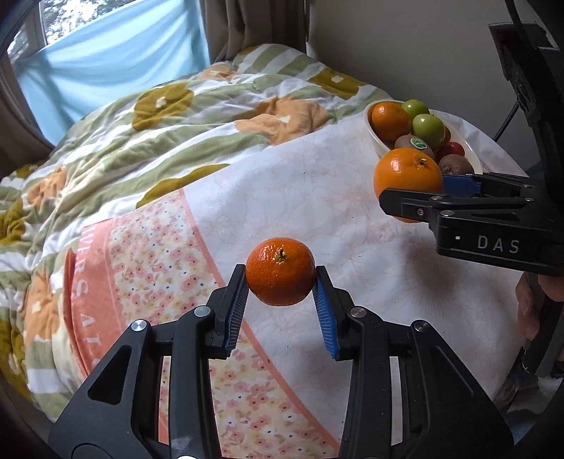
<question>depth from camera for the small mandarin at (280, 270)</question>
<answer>Roughly 0.101 metres.</answer>
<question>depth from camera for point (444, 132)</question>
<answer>Roughly 0.218 metres.</answer>
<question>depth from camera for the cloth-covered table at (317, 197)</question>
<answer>Roughly 0.216 metres.</answer>
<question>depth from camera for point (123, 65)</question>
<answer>Roughly 0.743 metres.</answer>
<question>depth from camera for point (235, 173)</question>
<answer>Roughly 0.237 metres.</answer>
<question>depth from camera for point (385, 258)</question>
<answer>Roughly 0.177 metres.</answer>
